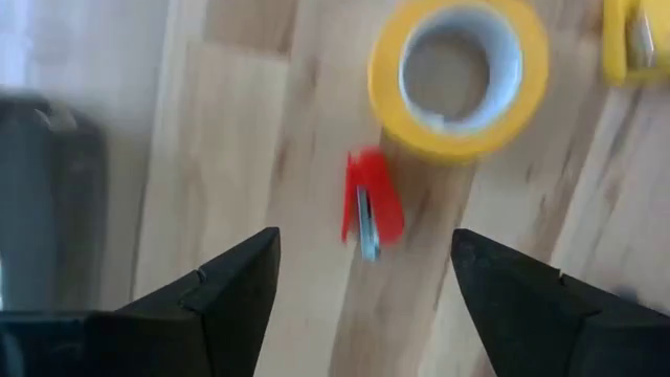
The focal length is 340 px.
Q1. the yellow tape roll @ (460, 75) less than 60 mm from the end effector fingertips
A1. no

Q2. For a straight-on approach to the small red staple remover @ (372, 204), what lateral and vertical repositioning does the gripper need first?
A2. right: 4 mm and up: 3 mm

Q3. Still short of the small red staple remover @ (372, 204) after the jaws advance 50 mm straight ahead?
A3. no

